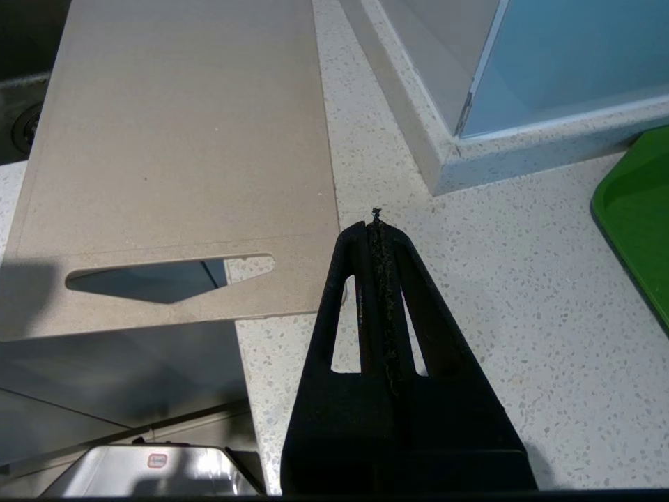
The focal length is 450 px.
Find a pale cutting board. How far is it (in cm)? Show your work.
Pixel: (180, 175)
Edges: (26, 170), (331, 170)
Apparent span = 331 - 26 = 305 px
Physical span ~ 24.7 cm
Distance from the camera = focal length * physical span / apparent span = 450 * 24.7 / 305 = 36.4 cm
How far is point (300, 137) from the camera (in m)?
0.377
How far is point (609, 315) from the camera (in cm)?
30.4
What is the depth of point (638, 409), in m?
0.274
